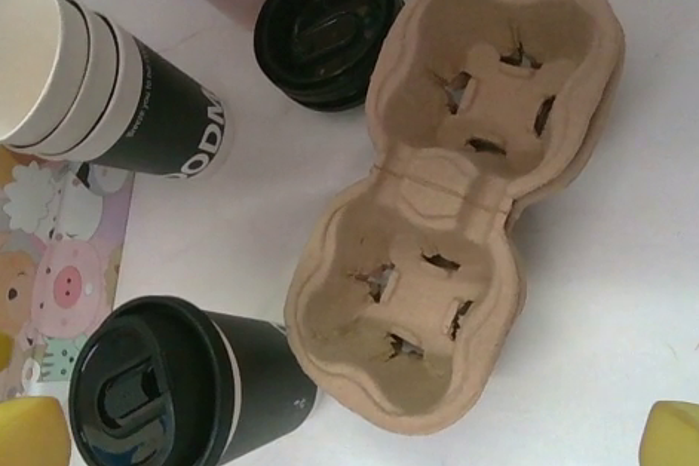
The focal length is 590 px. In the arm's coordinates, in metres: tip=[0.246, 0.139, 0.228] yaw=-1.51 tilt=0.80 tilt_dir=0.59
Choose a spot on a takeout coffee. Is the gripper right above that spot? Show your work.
Takeout coffee: at (172, 391)
Spot straight below the gripper: (558, 368)
Gap right in the picture ≈ -0.129 m
Gap up in the picture ≈ -0.008 m
Picture right, in the arm's axes = (cos(yaw), sin(yaw)) = (cos(-1.51), sin(-1.51)) = (0.061, -0.998)
Picture up, in the arm's axes = (-sin(yaw), cos(yaw)) = (0.998, 0.061)
Move = gap right * picture right + gap up * picture up = -0.129 * (0.061, -0.998) + (-0.008) * (0.998, 0.061) = (-0.016, 0.128) m
Goal = tip + move = (0.246, 0.139) + (-0.016, 0.128) = (0.230, 0.267) m
Length of the move = sqrt((-0.016)^2 + 0.128^2) = 0.129 m
Lined up (within 0.02 m)? 0.129 >= 0.02, so no
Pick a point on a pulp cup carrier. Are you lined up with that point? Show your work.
Pulp cup carrier: at (454, 190)
Spot straight below the gripper: (558, 368)
Gap right in the picture ≈ -0.030 m
Gap up in the picture ≈ 0.077 m
Picture right, in the arm's axes = (cos(yaw), sin(yaw)) = (cos(-1.51), sin(-1.51)) = (0.061, -0.998)
Picture up, in the arm's axes = (-sin(yaw), cos(yaw)) = (0.998, 0.061)
Move = gap right * picture right + gap up * picture up = -0.030 * (0.061, -0.998) + 0.077 * (0.998, 0.061) = (0.075, 0.035) m
Goal = tip + move = (0.246, 0.139) + (0.075, 0.035) = (0.321, 0.174) m
Length of the move = sqrt(0.075^2 + 0.035^2) = 0.083 m
Lined up (within 0.02 m)? 0.083 >= 0.02, so no
